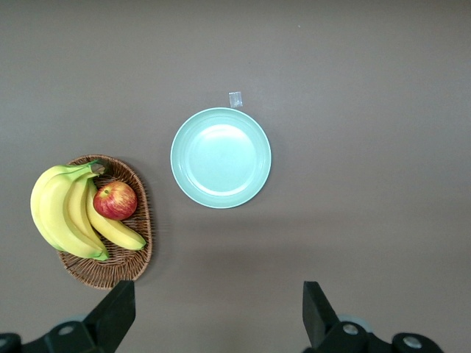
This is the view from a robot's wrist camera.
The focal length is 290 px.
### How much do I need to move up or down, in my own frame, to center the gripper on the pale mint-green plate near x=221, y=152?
8.0 centimeters up

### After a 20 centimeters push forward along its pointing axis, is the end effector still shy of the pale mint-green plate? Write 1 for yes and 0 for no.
1

